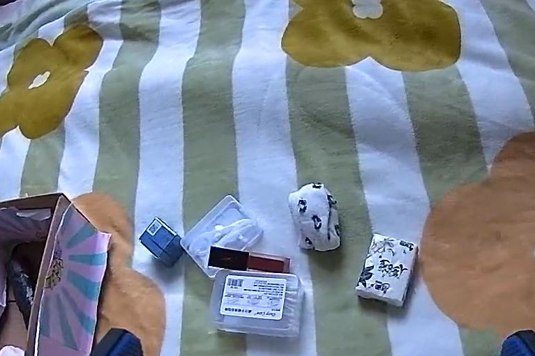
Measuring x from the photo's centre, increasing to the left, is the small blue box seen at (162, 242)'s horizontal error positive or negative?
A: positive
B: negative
A
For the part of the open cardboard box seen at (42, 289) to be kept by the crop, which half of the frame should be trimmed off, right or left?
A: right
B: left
A
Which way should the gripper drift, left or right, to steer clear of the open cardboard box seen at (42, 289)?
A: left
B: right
B
